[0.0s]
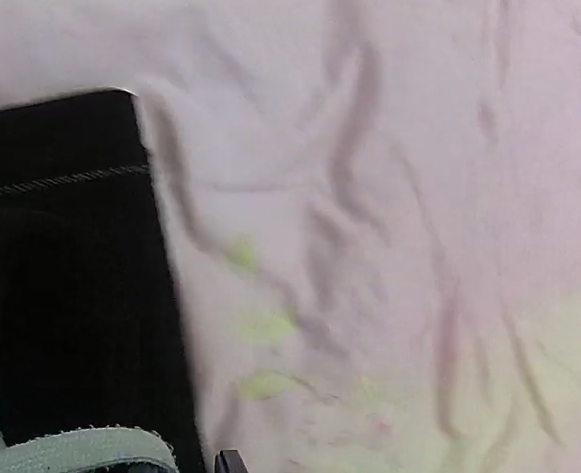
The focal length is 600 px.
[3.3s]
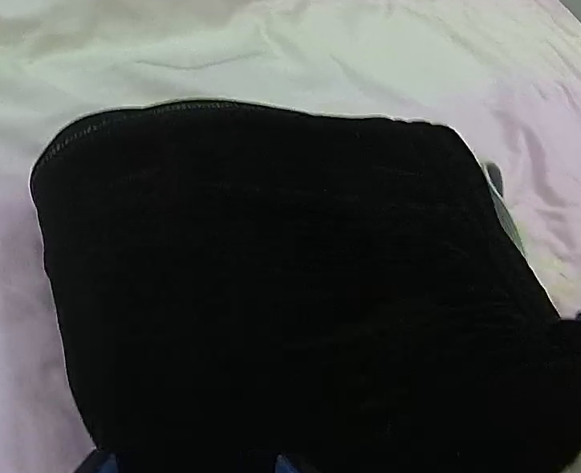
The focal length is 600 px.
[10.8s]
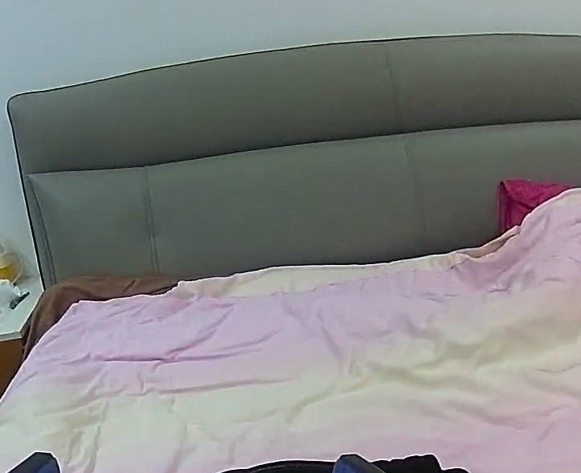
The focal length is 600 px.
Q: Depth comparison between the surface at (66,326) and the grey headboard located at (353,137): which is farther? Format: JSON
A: {"estimate": "grey headboard located at (353,137)"}
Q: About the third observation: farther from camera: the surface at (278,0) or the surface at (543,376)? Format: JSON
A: {"estimate": "surface at (278,0)"}
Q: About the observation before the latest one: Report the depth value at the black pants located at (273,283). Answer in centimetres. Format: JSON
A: {"estimate_cm": 27}
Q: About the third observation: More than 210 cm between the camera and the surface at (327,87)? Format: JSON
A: {"estimate": false}
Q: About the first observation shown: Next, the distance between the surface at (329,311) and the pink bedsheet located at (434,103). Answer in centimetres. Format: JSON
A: {"estimate_cm": 12}
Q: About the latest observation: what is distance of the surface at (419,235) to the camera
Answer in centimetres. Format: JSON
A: {"estimate_cm": 134}
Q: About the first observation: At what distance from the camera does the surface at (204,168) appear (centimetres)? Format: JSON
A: {"estimate_cm": 25}
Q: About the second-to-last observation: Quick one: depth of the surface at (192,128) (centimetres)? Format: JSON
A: {"estimate_cm": 30}
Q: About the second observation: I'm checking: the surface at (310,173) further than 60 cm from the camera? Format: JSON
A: {"estimate": false}
